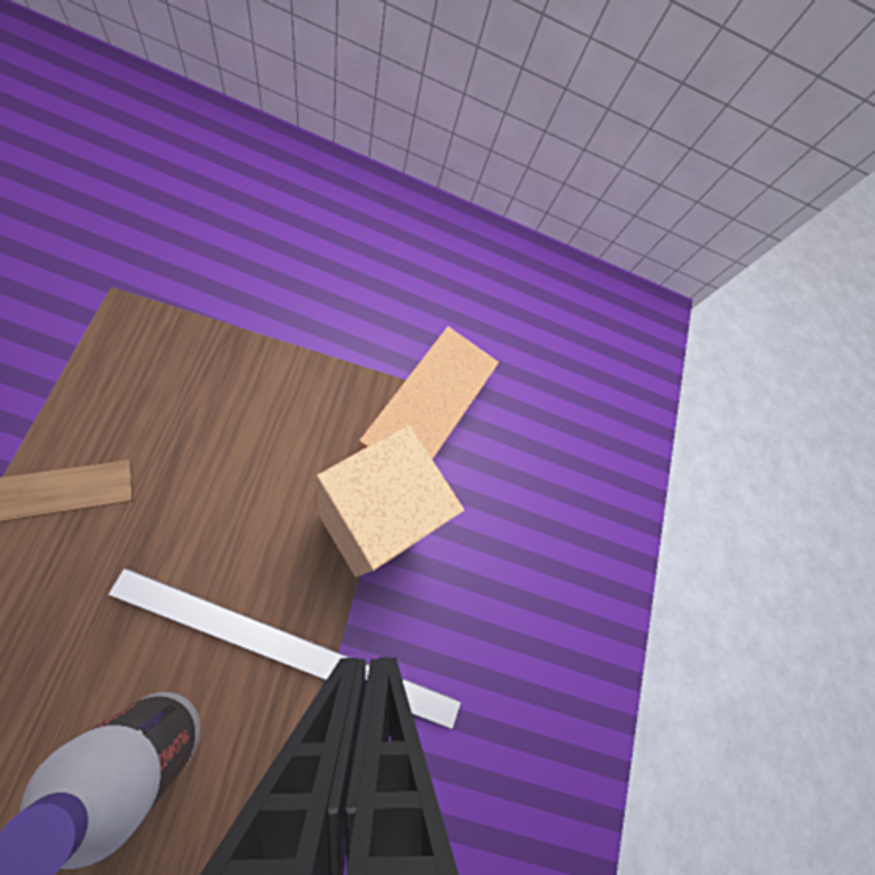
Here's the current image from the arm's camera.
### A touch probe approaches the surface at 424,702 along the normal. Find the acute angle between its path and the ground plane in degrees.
90

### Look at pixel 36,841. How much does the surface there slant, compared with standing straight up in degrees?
90

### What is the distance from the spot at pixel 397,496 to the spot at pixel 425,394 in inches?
7.2

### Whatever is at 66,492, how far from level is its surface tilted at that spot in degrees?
0

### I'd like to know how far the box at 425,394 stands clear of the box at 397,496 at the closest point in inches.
0.4

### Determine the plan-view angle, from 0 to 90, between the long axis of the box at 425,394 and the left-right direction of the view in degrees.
57

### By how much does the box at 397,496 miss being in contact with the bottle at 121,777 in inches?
6.0

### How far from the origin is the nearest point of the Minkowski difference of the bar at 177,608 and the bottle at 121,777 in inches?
1.9

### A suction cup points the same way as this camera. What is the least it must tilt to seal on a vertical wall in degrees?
68

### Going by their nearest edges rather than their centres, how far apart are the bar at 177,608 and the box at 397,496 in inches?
2.4

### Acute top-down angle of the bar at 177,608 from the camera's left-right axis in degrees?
21

